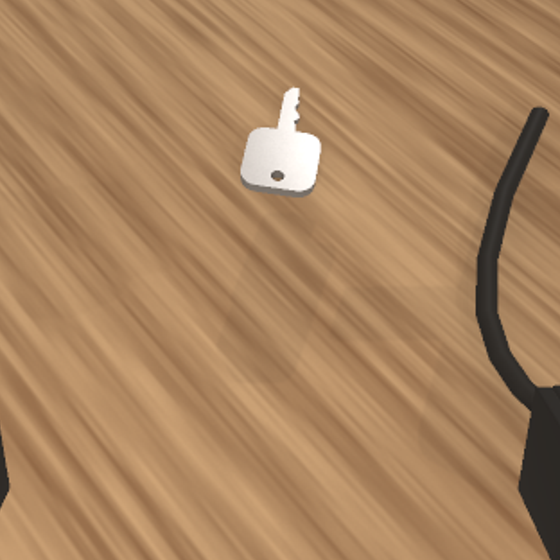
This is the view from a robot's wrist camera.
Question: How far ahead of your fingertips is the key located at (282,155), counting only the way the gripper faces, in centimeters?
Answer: About 13 cm along the axis.

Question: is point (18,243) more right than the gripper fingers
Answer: Nope

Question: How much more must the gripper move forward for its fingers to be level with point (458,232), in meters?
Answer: 0.11 m.

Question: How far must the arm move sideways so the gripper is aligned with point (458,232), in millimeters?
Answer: Approximately 57 mm to the right.

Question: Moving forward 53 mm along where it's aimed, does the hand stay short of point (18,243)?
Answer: Yep

